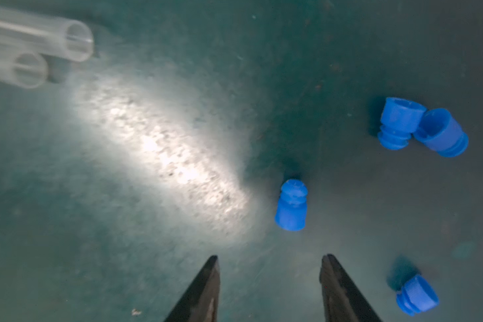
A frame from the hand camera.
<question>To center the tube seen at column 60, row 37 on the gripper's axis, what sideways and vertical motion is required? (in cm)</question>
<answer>Move 9.4 cm to the left and 8.3 cm up.</answer>
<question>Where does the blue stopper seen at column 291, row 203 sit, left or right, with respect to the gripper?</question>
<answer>I'd say right.</answer>
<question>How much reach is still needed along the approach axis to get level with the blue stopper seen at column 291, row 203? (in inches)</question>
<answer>Something like 1.0 in.</answer>
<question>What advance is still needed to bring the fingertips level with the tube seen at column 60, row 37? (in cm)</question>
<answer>4.5 cm or so.</answer>
